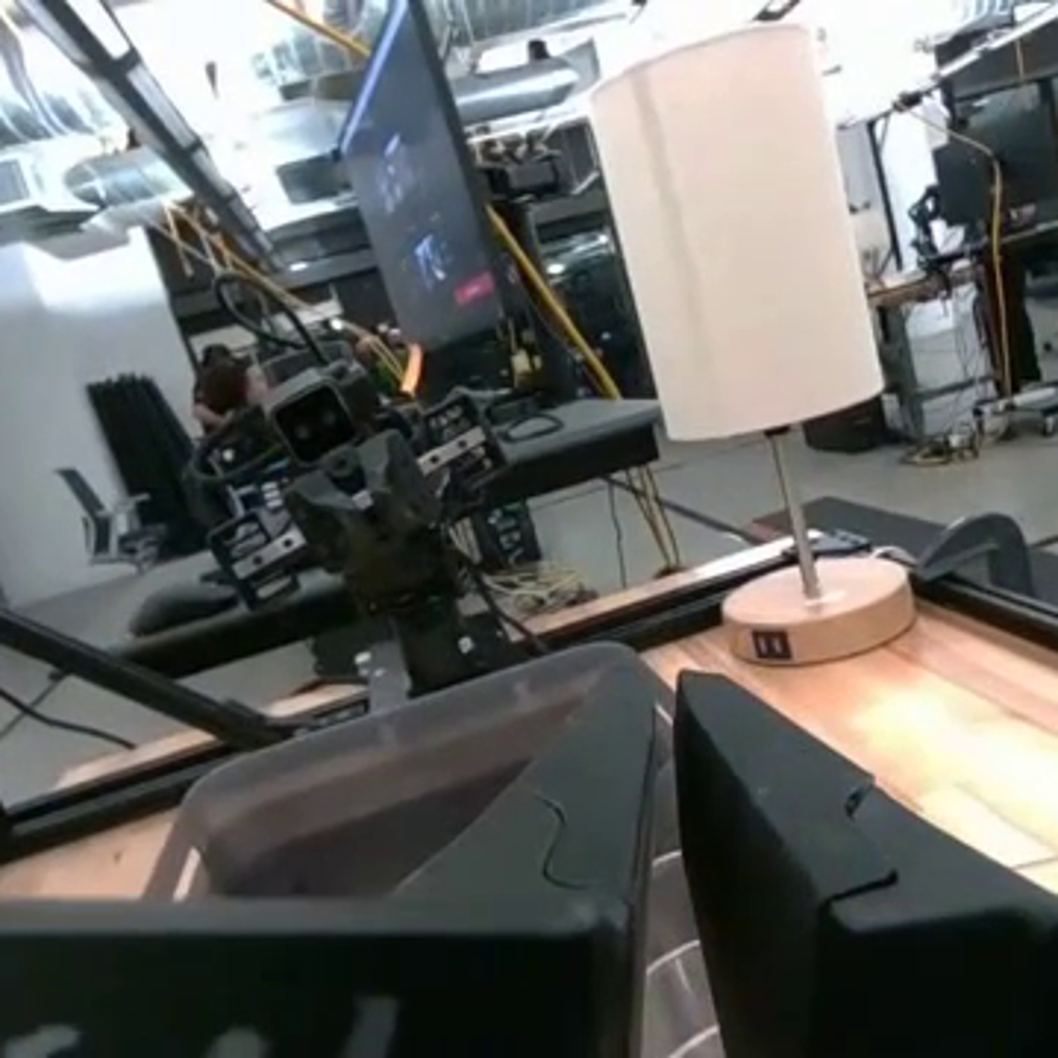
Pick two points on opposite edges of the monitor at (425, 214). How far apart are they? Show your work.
Actual span: about 36.5 cm
Edge pixels: (373, 58), (467, 339)
Apparent span = sqrt((467 - 373)^2 + (339 - 58)^2) = 296 px
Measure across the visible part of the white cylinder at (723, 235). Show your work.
Actual span: about 14.7 cm
Edge pixels: (624, 258), (845, 209)
Apparent span = sqrt((845 - 624)^2 + (258 - 209)^2) = 226 px
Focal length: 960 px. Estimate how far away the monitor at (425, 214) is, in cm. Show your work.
Depth = focal length * actual span / apparent span = 960 * 36.5 / 296 = 118.4 cm
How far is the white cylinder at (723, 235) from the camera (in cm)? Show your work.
Depth = focal length * actual span / apparent span = 960 * 14.7 / 226 = 62.4 cm
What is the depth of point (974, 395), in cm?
426.6
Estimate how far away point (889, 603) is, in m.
0.668
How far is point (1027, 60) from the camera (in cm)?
420.8
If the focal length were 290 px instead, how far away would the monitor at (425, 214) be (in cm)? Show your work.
Depth = focal length * actual span / apparent span = 290 * 36.5 / 296 = 35.8 cm
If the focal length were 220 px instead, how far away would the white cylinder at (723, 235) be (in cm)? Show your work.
Depth = focal length * actual span / apparent span = 220 * 14.7 / 226 = 14.3 cm
